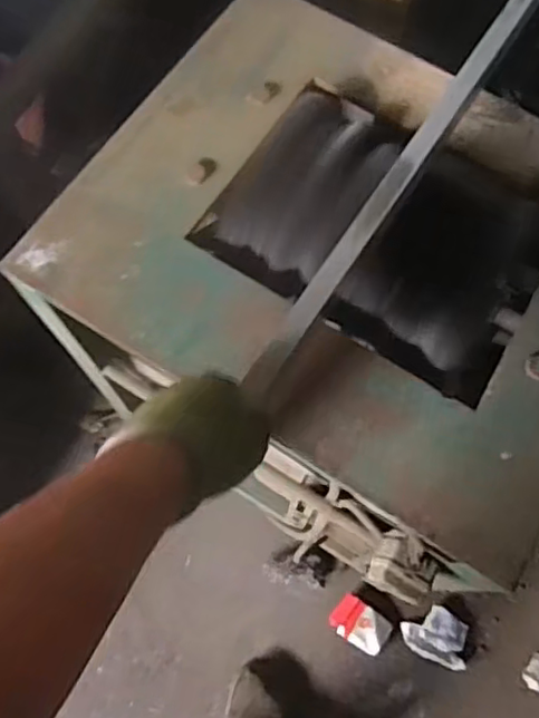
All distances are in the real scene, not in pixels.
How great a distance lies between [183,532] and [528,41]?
1318 mm

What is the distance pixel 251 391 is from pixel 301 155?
10.82 inches

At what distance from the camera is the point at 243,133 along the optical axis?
76.4 centimetres

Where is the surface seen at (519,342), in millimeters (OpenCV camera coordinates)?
(260, -20, 707)

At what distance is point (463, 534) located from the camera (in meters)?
0.648

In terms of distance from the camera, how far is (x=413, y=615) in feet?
4.332

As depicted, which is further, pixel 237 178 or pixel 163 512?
pixel 237 178

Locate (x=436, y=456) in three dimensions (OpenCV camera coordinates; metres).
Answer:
(0.160, 0.089, 0.667)

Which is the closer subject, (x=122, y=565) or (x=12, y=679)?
(x=12, y=679)

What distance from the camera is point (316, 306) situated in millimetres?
588

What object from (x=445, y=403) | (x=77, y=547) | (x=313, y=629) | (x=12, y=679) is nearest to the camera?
(x=12, y=679)

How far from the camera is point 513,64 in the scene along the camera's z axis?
1565 mm

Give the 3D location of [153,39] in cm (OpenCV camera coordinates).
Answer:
(-20.0, -55.4, 114.2)

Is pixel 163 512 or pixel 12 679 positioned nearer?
pixel 12 679

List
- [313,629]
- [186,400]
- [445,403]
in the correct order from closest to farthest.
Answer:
[186,400]
[445,403]
[313,629]

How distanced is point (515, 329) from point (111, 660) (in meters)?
0.986

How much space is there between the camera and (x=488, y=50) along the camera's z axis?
2.144ft

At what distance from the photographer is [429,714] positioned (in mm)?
1290

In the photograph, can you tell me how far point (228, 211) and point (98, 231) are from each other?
0.448 feet

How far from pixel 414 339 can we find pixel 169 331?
250mm

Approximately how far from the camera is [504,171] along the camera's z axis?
740 mm

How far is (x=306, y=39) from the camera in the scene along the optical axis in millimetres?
792

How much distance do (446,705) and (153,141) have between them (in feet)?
3.583
